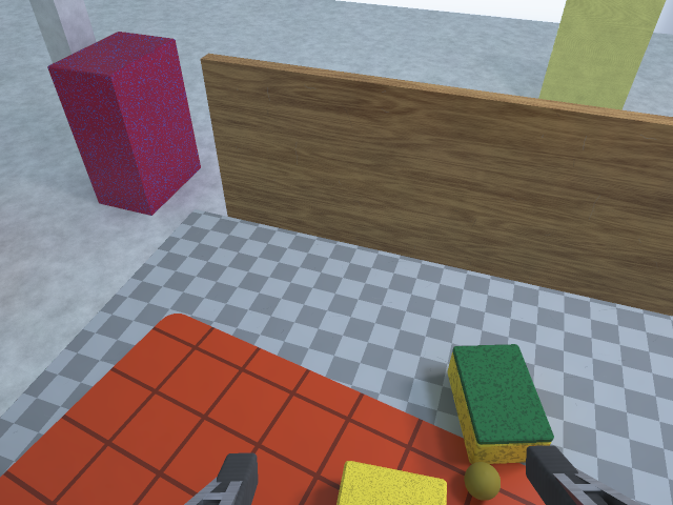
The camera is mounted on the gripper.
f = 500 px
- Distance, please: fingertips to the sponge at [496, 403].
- roughly 0.31 m
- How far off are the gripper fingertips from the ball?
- roughly 0.29 m
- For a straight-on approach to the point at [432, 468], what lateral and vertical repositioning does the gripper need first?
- right by 0.06 m, then down by 0.14 m
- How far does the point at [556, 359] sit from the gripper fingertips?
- roughly 0.41 m
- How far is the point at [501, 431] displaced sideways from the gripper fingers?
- right by 0.11 m
